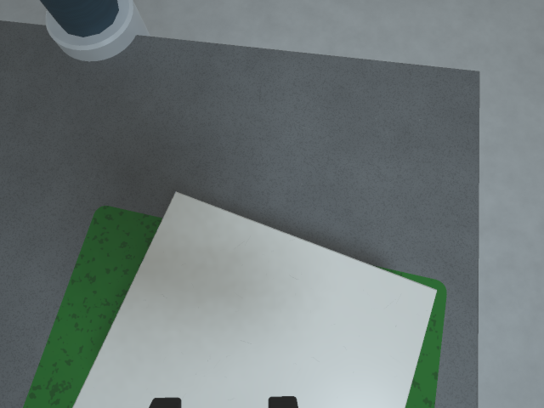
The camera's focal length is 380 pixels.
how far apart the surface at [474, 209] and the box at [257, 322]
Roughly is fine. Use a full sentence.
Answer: The 3D distance between the surface at [474, 209] and the box at [257, 322] comes to 22 cm.
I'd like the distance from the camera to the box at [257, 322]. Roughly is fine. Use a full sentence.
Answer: The depth of the box at [257, 322] is 24 cm.
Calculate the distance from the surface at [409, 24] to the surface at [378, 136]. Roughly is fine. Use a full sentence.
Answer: The surface at [409, 24] and the surface at [378, 136] sit about 97 cm from each other.
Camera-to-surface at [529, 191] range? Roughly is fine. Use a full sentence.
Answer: The depth of the surface at [529, 191] is 99 cm.
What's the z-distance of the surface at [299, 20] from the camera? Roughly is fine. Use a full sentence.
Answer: Looking through the camera, the surface at [299, 20] is about 116 cm away.
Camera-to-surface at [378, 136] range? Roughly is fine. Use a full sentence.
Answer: Judging by eye, the surface at [378, 136] is 36 cm from the camera.
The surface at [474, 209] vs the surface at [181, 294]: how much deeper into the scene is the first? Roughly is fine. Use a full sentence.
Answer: Relative to the surface at [181, 294], the surface at [474, 209] is further back by 9 cm.
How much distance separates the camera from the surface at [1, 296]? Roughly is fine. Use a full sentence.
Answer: The surface at [1, 296] has a depth from the camera of 33 cm.
